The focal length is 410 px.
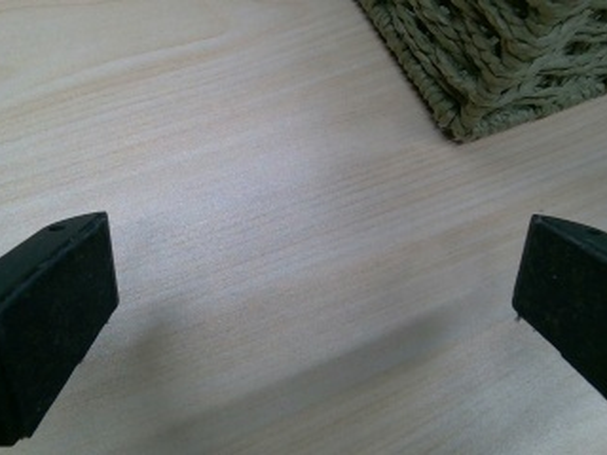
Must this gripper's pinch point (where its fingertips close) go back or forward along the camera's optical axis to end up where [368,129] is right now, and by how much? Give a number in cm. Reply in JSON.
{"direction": "forward", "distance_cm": 2.8}

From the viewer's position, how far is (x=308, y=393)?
0.106 meters

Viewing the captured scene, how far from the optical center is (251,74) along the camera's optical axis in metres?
0.144

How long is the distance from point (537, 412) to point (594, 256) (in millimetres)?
59

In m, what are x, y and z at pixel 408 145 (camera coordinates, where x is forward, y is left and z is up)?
(0.139, -0.035, 0.028)

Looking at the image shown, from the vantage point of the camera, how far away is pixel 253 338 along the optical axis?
0.110 metres

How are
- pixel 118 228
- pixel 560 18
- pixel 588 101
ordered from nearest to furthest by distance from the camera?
pixel 560 18 → pixel 118 228 → pixel 588 101

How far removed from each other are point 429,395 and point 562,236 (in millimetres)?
54

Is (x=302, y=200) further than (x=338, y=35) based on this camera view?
No

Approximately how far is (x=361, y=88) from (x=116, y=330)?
0.111 m

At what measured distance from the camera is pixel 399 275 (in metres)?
0.121

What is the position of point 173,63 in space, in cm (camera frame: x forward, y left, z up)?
(14.3, 4.6, 5.8)

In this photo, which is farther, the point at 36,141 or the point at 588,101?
the point at 588,101

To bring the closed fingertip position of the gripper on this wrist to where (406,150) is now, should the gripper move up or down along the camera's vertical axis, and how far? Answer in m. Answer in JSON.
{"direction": "up", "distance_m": 0.028}

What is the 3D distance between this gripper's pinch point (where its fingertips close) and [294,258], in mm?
13

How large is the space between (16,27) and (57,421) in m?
0.135

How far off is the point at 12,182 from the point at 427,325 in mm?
129

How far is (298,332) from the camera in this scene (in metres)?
0.112

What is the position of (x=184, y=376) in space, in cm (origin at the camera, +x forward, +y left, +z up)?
(10.5, 3.1, -3.8)

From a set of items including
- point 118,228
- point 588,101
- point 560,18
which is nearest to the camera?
point 560,18

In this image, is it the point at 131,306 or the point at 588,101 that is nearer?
the point at 131,306

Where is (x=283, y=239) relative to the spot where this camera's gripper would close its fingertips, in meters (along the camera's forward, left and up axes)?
(0.010, 0.011, -0.002)

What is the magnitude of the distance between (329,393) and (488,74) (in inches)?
3.80

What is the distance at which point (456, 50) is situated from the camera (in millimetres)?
124

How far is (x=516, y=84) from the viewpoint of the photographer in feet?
0.387

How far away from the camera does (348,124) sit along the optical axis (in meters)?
0.140

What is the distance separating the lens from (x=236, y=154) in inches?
5.16
